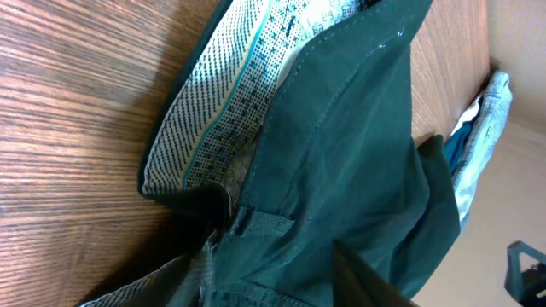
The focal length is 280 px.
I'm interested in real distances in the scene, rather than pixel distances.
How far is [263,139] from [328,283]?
0.152 metres

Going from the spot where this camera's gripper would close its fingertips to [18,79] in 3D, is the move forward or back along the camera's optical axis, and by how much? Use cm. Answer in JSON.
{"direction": "back", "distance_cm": 2.0}

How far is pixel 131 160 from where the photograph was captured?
0.349 ft

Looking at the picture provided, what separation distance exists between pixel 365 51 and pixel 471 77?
13.67 inches

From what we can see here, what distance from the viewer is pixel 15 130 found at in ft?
0.260

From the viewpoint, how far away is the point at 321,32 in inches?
5.62

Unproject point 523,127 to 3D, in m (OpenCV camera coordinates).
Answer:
(0.654, -0.070, 0.717)

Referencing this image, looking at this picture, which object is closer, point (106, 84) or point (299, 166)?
point (106, 84)

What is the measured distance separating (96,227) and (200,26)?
0.286 ft

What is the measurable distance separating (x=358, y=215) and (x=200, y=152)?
0.187 metres

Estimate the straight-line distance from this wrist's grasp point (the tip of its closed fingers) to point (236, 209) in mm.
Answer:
46

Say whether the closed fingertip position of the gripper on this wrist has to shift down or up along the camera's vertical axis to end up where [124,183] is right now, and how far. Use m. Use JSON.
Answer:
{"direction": "up", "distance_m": 0.022}

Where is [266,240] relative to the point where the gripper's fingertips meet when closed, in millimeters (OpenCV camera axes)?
(-3, 17, 66)

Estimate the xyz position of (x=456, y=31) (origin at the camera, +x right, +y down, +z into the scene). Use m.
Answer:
(0.197, -0.133, 0.295)

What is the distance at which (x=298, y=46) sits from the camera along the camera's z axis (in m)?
0.135

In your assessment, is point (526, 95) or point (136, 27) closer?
point (136, 27)

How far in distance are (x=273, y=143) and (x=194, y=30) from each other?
0.214 feet

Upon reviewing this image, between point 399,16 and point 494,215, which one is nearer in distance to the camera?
point 399,16

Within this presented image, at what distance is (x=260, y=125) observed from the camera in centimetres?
13.9

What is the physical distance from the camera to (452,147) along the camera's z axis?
1.548 ft

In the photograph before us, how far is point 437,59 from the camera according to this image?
287mm

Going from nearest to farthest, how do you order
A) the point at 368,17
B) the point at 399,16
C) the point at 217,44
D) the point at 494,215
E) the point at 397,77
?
the point at 217,44 < the point at 368,17 < the point at 399,16 < the point at 397,77 < the point at 494,215

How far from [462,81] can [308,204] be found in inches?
13.88

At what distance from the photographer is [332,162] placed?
190 mm

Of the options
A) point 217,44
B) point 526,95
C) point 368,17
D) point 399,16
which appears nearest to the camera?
point 217,44

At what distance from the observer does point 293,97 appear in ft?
0.476

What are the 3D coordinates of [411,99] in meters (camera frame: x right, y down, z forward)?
(0.142, -0.056, 0.284)
